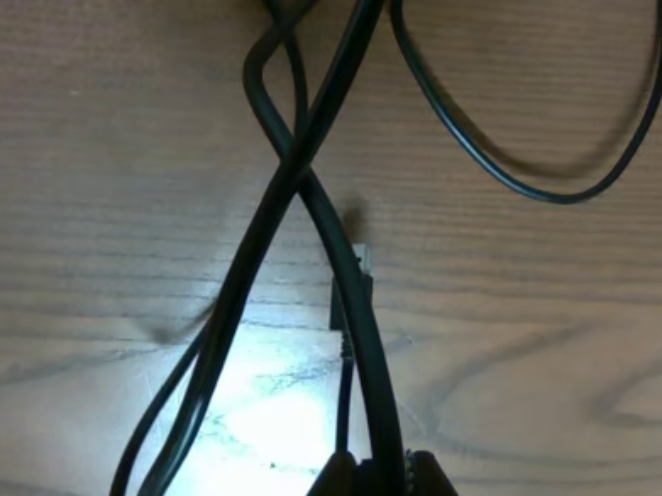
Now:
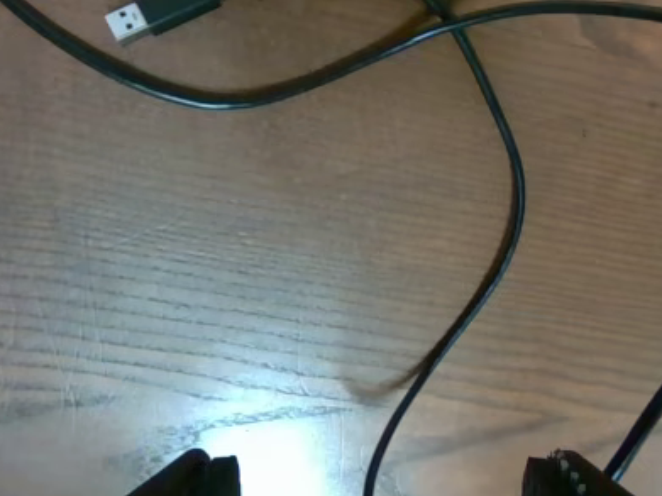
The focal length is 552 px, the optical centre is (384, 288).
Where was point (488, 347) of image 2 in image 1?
[309, 260]
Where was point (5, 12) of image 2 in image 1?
out of view
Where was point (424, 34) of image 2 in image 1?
out of view
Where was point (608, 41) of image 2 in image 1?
out of view
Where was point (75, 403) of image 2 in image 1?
out of view
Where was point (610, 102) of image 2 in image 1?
out of view
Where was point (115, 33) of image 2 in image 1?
out of view
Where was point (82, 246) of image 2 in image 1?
out of view
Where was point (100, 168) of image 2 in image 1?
out of view
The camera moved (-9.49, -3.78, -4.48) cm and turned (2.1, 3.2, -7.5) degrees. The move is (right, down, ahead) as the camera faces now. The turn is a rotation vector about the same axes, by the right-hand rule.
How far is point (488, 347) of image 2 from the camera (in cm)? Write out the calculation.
Same point in image 1: (309, 260)
Lens distortion: small
With the camera's turn undone = (309, 260) rotated by (-2.1, -3.2, 7.5) degrees = (281, 268)
Disparity in x = 281 - 488 = -207 px
Pixels from centre = 281 - 384 = -103 px
Depth = (focal length * move right - pixels from centre * move ahead) / disparity = (552 * (-9.49) - (-103) * (-4.48)) / (-207) = (-5238.48 - 461.44) / (-207) = -5699.92 / (-207) = 27.5 cm
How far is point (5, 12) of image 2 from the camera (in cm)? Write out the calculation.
Same point in image 1: out of view, so can't triangulate
Depth by eye ~ 19.1 cm
